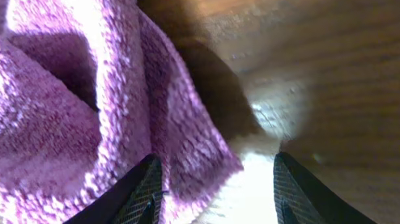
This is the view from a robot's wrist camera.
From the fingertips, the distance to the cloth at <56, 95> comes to 2.9 inches.
